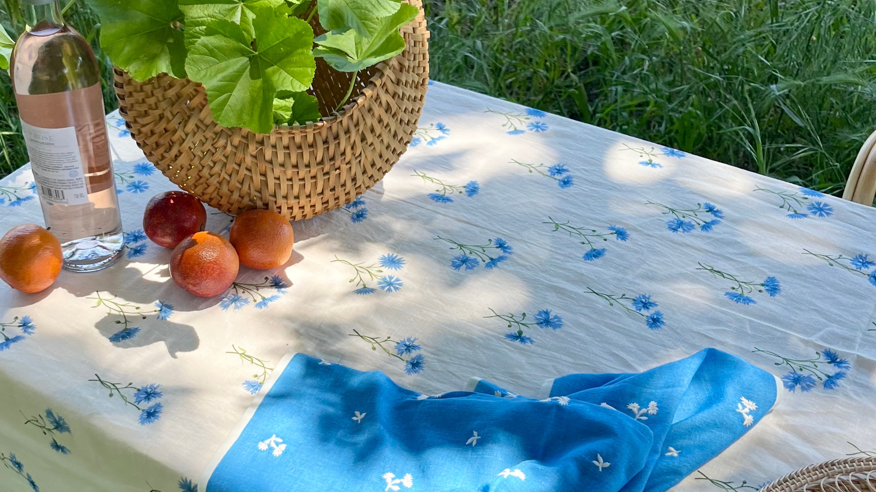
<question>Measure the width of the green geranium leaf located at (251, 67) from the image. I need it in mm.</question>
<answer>93 mm</answer>
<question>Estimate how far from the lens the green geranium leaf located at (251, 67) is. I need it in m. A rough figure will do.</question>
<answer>1.16 m</answer>
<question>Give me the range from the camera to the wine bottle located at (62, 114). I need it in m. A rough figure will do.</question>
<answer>1.21 m</answer>
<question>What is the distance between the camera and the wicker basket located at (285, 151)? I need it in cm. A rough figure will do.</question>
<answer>128 cm</answer>
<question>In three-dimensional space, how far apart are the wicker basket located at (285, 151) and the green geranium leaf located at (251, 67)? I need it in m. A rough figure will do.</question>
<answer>0.13 m</answer>
